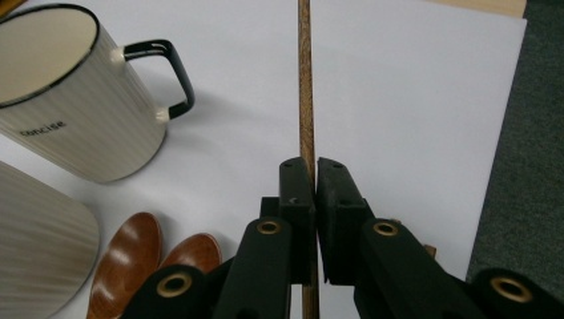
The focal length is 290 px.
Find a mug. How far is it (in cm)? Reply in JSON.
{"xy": [81, 114], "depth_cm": 16.8}
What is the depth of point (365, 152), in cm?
22.0
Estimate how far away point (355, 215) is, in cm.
7.3
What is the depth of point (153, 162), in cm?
23.6
